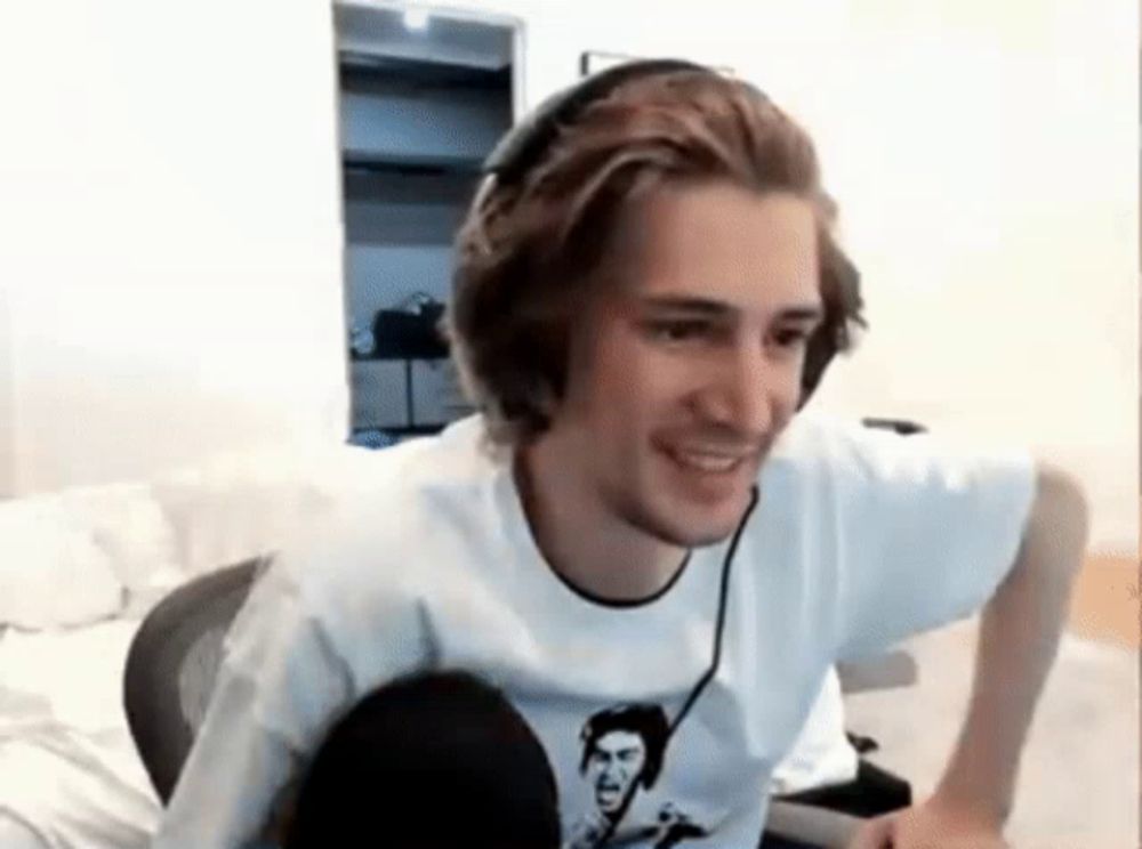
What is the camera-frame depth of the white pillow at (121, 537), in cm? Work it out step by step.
Edges: (68, 489), (141, 615)
Real span parallel to the image plane ≈ 16.2 cm
Span in the image = √((141 − 68)² + (615 − 489)²) = 146 px
Focal length ≈ 1370 px
Depth = focal length × real span ÷ span in the image = 1370 × 16.2 ÷ 146 = 152.0 cm
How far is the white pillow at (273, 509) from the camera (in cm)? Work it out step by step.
Edges: (166, 519), (370, 454)
Real span parallel to the image plane ≈ 24.6 cm
Span in the image = √((370 − 166)² + (519 − 454)²) = 214 px
Depth = focal length × real span ÷ span in the image = 1370 × 24.6 ÷ 214 = 157.5 cm
